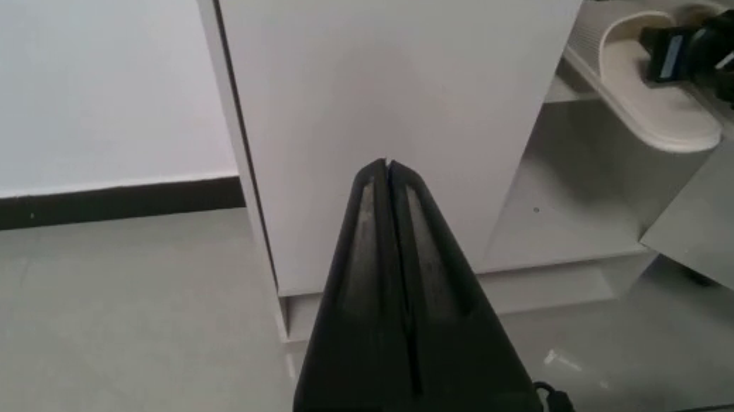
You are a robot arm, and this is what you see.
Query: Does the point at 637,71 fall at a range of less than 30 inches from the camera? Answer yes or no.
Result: Yes.
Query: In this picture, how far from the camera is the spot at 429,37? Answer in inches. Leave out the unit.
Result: 9.5
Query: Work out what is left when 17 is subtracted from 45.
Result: Subtracting 17 from 45 leaves 28.
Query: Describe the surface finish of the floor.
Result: The floor is smooth and glossy, with light reflecting off it.
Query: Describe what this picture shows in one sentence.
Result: A dark two-fingered gripper points towards a white cabinet with open shelving on a pale, shiny floor, with a light-coloured piece of footwear on the shelf at the upper right.
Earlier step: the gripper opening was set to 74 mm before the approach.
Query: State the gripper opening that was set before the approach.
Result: 74 mm
